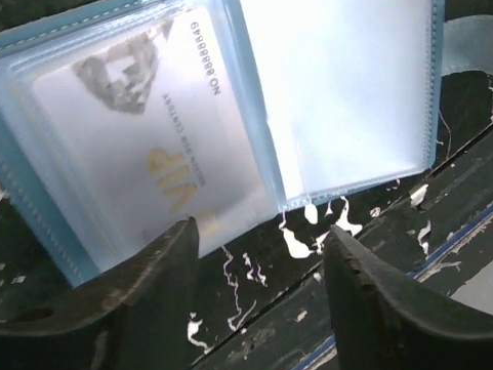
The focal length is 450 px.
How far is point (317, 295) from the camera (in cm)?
24.9
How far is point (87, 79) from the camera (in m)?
0.123
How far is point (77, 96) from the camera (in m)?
0.124
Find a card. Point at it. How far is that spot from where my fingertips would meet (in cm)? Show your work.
Where the fingertips would meet: at (257, 228), depth: about 14.9 cm
Card: at (135, 99), depth: about 13.3 cm
Ahead = object depth - fingertip depth = 13.3 - 14.9 = -1.6 cm
Right of the fingertips: about -3.6 cm
Down from the fingertips: about -4.0 cm
Total distance = sqrt(ahead^2 + right^2 + down^2) = sqrt((-1.6)^2 + (-3.6)^2 + (-4.0)^2) = 5.6 cm
